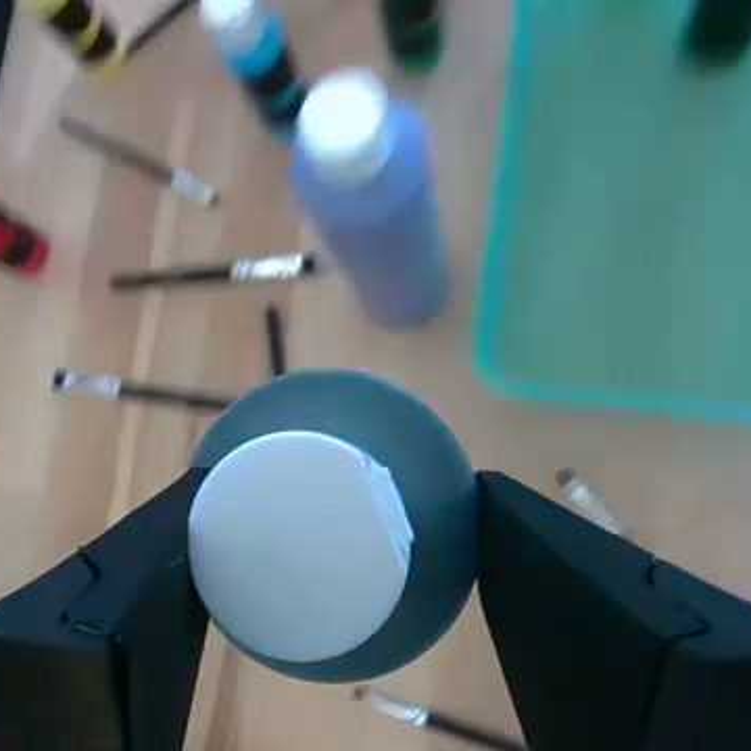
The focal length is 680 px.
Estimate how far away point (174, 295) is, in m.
0.41
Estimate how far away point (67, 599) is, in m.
0.06
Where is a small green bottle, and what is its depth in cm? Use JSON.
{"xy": [407, 34], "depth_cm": 35.4}
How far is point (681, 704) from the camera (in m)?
0.06
